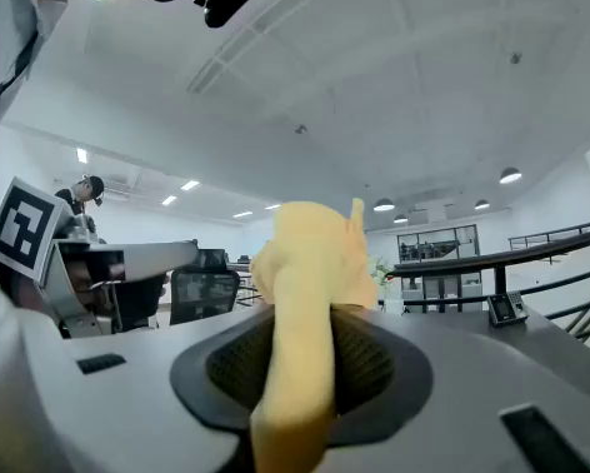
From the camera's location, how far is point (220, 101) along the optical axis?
243.1cm

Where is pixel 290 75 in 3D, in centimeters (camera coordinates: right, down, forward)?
(-8.9, -224.7, 209.6)

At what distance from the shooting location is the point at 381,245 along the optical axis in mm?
7252

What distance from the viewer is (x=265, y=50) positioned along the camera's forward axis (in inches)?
65.99

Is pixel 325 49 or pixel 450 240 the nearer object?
pixel 325 49

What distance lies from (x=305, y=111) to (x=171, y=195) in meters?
4.884

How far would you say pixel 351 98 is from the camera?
2.502 meters

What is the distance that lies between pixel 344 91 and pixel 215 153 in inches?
89.07

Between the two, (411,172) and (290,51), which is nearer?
(290,51)

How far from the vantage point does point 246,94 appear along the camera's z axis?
2.387 metres

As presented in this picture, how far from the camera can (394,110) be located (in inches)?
104.50

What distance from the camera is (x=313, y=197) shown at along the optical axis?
436.7 cm

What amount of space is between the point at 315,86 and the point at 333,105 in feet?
1.732

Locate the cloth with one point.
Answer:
(306, 319)

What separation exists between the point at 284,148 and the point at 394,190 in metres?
4.119

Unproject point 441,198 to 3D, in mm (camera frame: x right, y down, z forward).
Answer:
(4948, -1156, 5250)

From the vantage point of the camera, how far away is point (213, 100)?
92.48 inches

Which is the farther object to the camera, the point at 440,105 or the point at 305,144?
the point at 305,144
